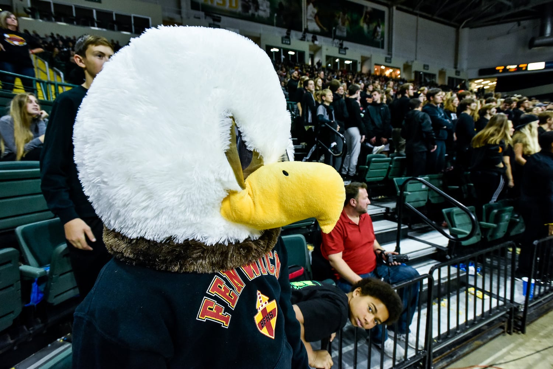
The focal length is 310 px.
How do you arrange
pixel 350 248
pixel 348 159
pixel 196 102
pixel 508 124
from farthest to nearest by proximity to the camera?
pixel 348 159 → pixel 508 124 → pixel 350 248 → pixel 196 102

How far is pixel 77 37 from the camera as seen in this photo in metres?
13.4

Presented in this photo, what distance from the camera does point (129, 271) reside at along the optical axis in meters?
0.54

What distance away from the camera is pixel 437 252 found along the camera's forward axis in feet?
12.8

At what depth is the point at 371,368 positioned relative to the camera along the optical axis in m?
2.32

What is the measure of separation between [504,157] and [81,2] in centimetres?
1764

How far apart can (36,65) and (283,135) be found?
9821mm

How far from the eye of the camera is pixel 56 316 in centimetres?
191

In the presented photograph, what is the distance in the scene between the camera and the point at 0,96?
4.60 m

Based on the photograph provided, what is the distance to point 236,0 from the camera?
1730 centimetres

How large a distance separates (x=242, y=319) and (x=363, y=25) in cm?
2422

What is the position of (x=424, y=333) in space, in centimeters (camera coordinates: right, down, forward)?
(134, 135, 279)

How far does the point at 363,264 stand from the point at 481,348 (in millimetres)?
1300

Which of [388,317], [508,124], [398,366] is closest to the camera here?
[388,317]

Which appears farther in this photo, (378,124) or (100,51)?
(378,124)

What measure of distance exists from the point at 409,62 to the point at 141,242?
25535mm

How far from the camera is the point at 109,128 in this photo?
46 centimetres

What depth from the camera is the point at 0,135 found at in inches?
122

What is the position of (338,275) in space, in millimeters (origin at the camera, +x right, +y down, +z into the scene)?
(523, 767, 2613)

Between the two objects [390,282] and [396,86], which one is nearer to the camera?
[390,282]

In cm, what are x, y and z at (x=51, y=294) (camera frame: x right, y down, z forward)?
(-131, 64, 180)

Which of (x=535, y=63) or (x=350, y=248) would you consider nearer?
(x=350, y=248)

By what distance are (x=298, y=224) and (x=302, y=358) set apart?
2337 millimetres
